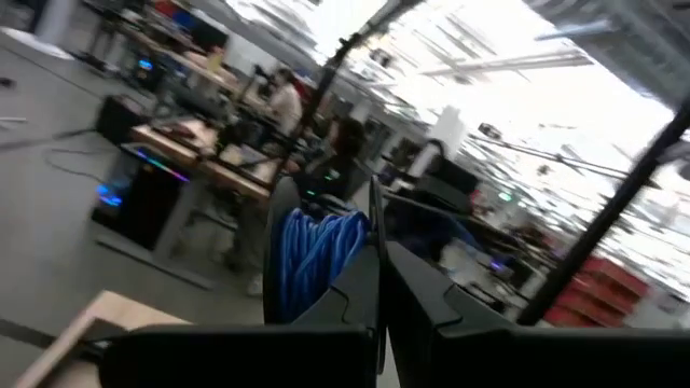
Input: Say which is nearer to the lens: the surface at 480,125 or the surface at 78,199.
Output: the surface at 78,199
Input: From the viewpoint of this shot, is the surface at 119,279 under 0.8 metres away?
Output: no
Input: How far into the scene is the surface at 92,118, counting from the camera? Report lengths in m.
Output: approx. 3.6 metres
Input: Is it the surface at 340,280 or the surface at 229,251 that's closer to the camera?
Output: the surface at 340,280
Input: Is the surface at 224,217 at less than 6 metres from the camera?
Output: yes
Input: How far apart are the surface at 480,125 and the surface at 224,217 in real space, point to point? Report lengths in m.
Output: approx. 4.0 metres
